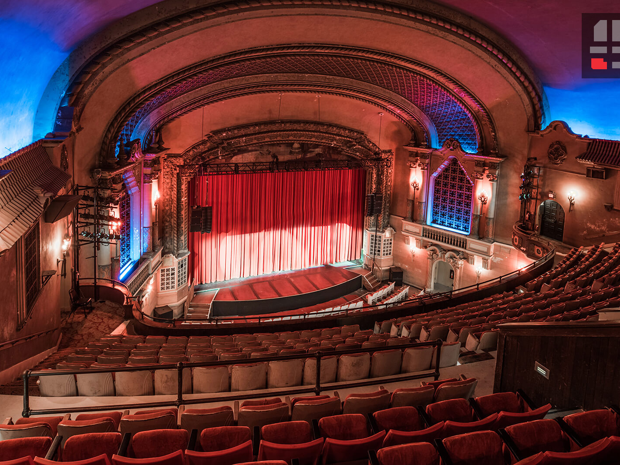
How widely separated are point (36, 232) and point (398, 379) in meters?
6.68

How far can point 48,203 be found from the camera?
9.47 metres

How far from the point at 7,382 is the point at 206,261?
11.8m

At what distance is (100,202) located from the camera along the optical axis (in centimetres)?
1266

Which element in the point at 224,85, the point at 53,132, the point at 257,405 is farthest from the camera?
the point at 224,85

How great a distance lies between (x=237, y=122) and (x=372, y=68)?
4.77 meters

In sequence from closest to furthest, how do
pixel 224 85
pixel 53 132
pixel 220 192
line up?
pixel 53 132 → pixel 224 85 → pixel 220 192

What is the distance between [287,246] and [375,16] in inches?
426

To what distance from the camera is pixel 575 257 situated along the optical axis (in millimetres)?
13319

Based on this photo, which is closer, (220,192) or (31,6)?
(31,6)

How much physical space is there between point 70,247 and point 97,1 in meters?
5.24

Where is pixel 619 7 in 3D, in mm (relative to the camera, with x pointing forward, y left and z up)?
(10940, -6060, 4399)

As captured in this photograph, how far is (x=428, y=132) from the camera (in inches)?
781

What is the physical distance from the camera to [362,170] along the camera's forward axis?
71.8 feet

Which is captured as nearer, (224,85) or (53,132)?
(53,132)

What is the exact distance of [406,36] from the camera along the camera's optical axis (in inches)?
550

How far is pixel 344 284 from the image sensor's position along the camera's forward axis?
66.6 feet

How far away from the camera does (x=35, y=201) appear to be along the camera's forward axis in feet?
28.4

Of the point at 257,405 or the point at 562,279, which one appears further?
the point at 562,279

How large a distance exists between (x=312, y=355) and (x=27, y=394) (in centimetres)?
276

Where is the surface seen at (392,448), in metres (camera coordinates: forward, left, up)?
(3.83, -0.56, -1.47)

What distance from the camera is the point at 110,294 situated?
1235cm

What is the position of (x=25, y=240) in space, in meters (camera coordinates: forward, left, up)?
(8.97, 4.50, -0.13)
